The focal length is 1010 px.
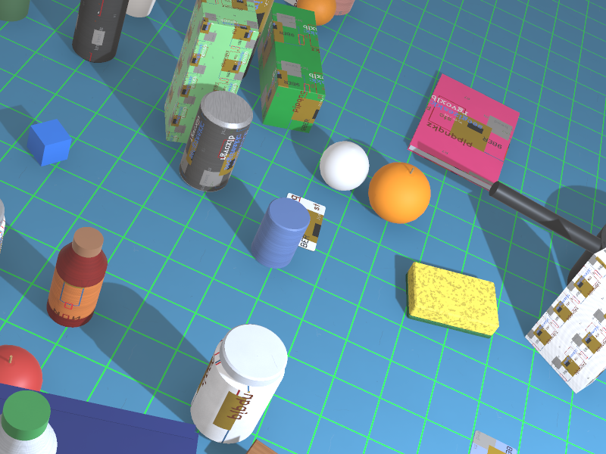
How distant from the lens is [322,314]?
1.216 m

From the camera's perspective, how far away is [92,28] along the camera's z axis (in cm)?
133.3

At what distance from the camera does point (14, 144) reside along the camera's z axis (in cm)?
123.6

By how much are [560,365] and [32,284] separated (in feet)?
2.142

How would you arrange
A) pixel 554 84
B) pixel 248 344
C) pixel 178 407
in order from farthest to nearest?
pixel 554 84 → pixel 178 407 → pixel 248 344

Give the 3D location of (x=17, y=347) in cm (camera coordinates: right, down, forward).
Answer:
(-28.0, 11.8, 98.5)

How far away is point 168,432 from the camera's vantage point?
2.759ft

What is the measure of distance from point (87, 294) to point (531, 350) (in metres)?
0.577

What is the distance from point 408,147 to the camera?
147.9cm

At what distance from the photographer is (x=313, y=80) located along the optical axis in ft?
4.563

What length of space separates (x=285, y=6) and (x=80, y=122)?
1.227 ft

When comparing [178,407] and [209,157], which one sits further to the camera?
[209,157]

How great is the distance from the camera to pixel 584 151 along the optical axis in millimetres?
1621

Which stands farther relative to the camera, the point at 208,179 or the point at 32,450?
the point at 208,179

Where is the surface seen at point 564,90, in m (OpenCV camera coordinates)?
(0.448, -0.234, 1.722)

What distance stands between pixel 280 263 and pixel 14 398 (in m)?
0.604

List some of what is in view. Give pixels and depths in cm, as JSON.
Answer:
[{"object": "jar", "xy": [238, 383], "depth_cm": 97.7}, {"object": "can", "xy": [215, 141], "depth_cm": 121.9}, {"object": "cylinder", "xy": [280, 232], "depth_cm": 119.1}, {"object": "book", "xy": [465, 132], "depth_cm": 153.1}]

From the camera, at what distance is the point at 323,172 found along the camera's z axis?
1.343 metres
